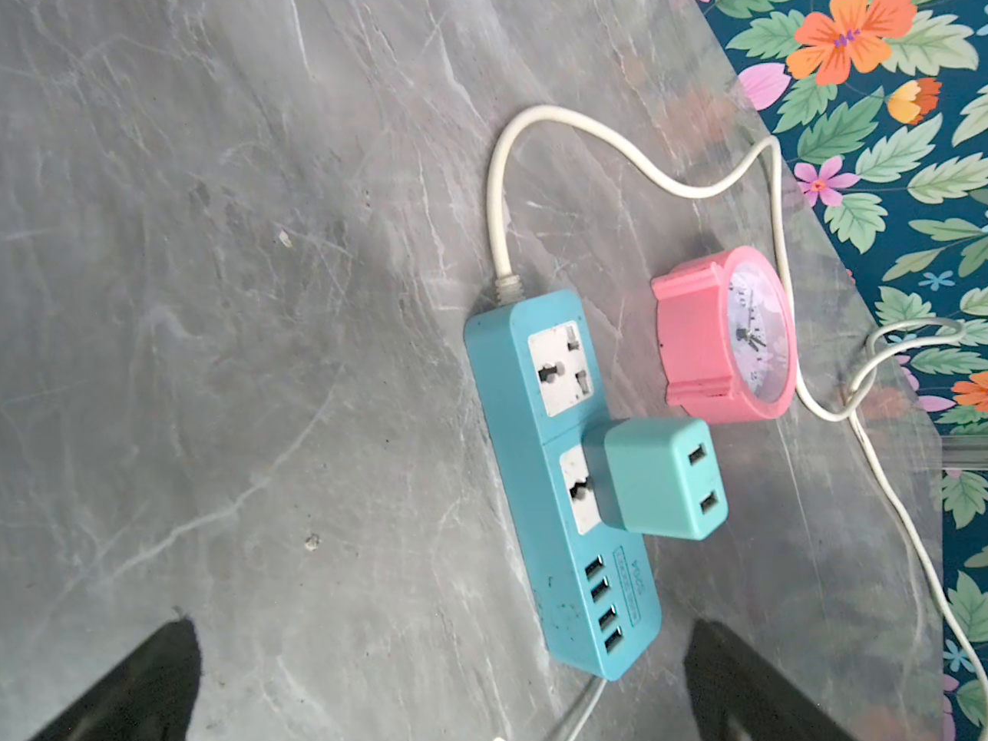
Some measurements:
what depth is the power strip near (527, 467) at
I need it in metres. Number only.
0.224
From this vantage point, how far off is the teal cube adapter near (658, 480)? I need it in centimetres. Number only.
20.5
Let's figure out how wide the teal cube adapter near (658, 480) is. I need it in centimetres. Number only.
4.3
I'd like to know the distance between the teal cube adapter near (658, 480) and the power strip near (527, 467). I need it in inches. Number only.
2.1
